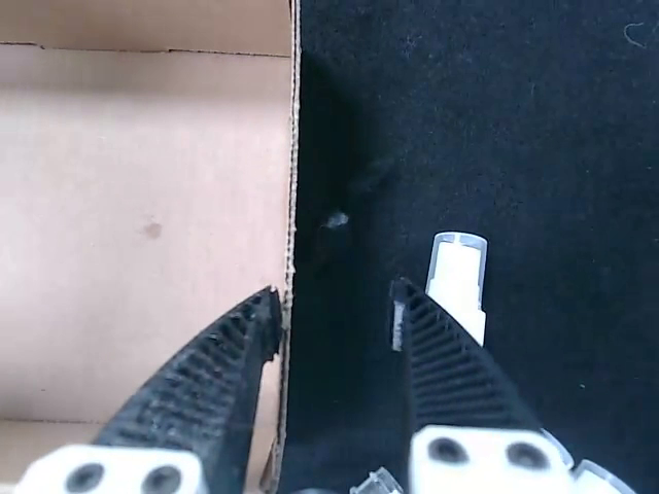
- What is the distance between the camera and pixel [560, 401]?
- approximately 15.9 centimeters
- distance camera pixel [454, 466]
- approximately 7.4 centimeters
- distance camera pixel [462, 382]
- approximately 9.5 centimeters
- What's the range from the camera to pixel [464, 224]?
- approximately 16.8 centimeters
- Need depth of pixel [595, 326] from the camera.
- approximately 16.2 centimeters
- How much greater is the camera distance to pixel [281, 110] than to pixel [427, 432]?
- approximately 9.4 centimeters
